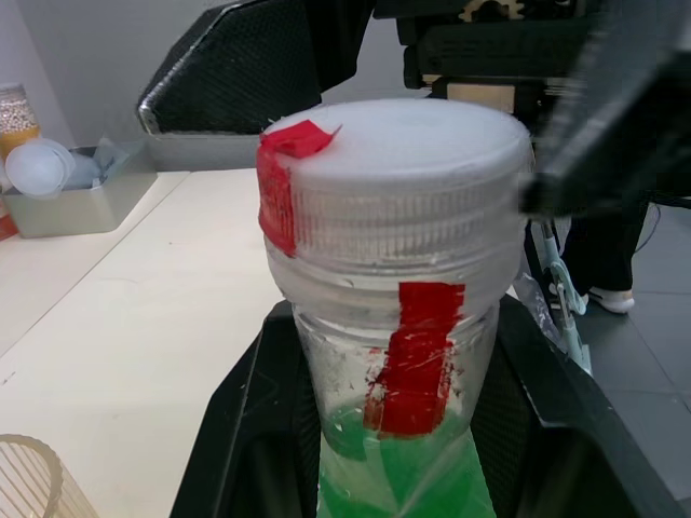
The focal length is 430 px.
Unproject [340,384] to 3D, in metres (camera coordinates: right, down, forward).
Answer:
(-0.001, 0.018, 0.062)

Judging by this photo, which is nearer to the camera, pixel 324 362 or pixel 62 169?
pixel 324 362

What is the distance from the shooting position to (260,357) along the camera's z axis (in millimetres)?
65

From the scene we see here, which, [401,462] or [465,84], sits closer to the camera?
[401,462]

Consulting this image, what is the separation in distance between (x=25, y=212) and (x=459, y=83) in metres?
0.489

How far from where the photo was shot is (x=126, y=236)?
45.9 cm

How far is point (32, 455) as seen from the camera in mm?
131

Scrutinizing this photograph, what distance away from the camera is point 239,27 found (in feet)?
0.246

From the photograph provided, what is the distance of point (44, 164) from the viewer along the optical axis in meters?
0.421

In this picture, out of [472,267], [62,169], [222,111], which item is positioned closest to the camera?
[472,267]

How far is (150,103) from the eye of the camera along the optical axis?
66 mm

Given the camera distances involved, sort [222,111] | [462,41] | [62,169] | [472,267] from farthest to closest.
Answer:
[62,169] → [462,41] → [222,111] → [472,267]

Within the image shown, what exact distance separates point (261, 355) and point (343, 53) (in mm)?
78

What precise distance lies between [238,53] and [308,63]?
0.023m

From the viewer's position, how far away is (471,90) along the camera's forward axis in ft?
0.350

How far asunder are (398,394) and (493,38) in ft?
0.270

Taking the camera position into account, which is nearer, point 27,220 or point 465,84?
point 465,84

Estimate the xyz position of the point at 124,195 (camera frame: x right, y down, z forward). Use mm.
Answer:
(-262, -75, 502)

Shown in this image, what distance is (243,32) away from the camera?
7.6 cm

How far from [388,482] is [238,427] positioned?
0.031 meters

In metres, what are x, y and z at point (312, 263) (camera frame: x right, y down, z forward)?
(-0.004, 0.001, 0.055)

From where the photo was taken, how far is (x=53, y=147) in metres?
0.431
